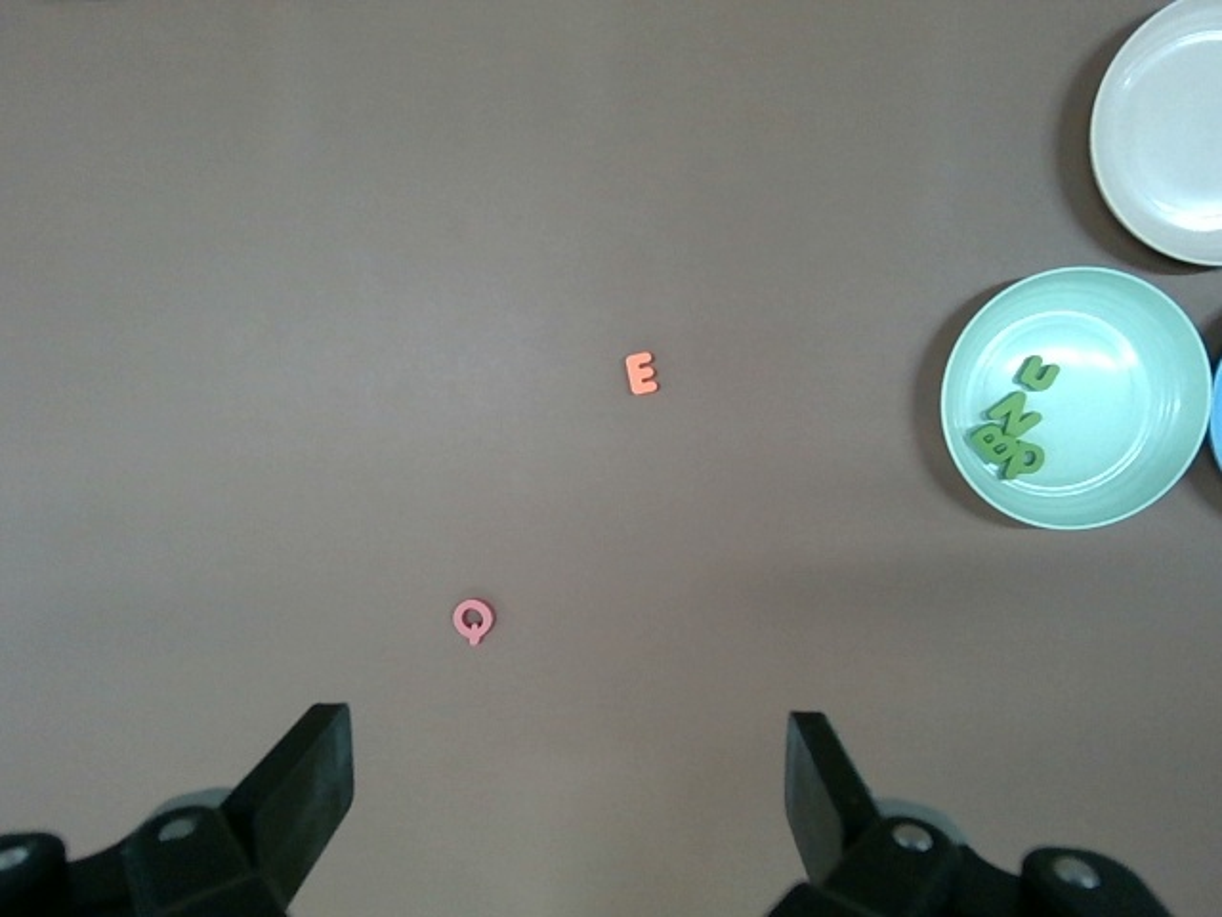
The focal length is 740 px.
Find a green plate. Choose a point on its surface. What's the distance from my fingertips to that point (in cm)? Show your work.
Where the fingertips would meet: at (570, 746), depth: about 16.4 cm
Green plate: at (1093, 438), depth: about 57.6 cm
Forward = object depth - fingertip depth = 57.6 - 16.4 = 41.2 cm
Right of the fingertips: about 38.4 cm
Down from the fingertips: about -8.4 cm
Total distance = sqrt(forward^2 + right^2 + down^2) = sqrt(41.2^2 + 38.4^2 + (-8.4)^2) = 56.9 cm
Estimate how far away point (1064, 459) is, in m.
0.579
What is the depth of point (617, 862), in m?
0.637
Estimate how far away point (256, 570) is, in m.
0.635
